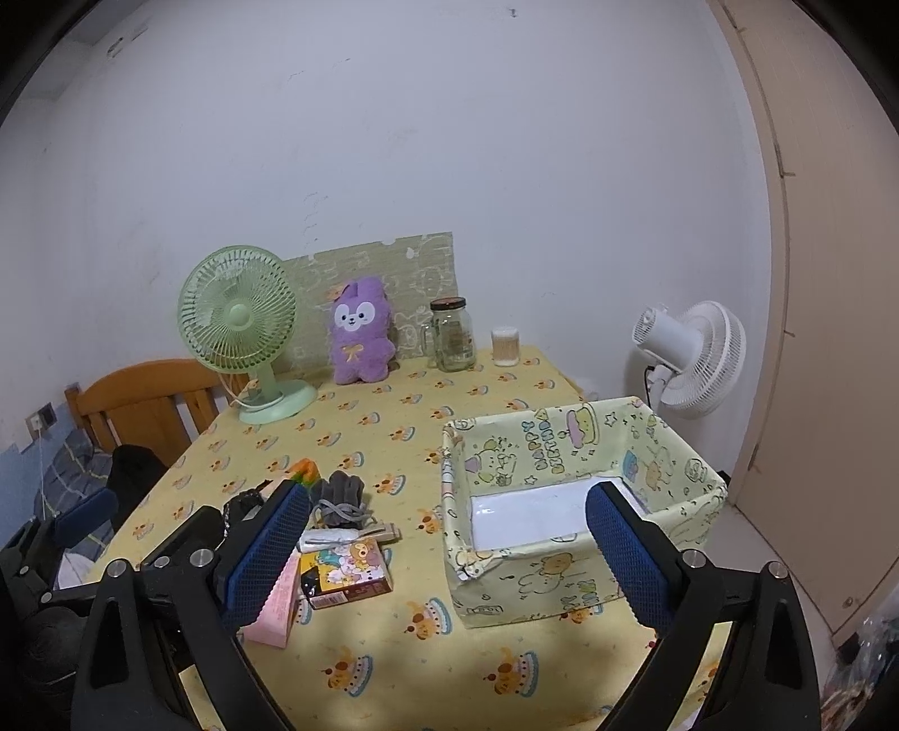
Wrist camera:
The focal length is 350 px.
If a radar at the camera scanned the scene, which of the green desk fan or the purple plush toy would give the shorter echo delay?
A. the green desk fan
B. the purple plush toy
Answer: A
Does reaching the green desk fan with the camera take a longer move than reaching the purple plush toy?
A. yes
B. no
Answer: B
To slide the green desk fan toward the centre of the photo, which side of it should you push on, left or right?
A. right
B. left
Answer: B
Sorting detections by x descending, would the green desk fan come before or after an object sitting exactly at the image centre?
A. before
B. after
Answer: B
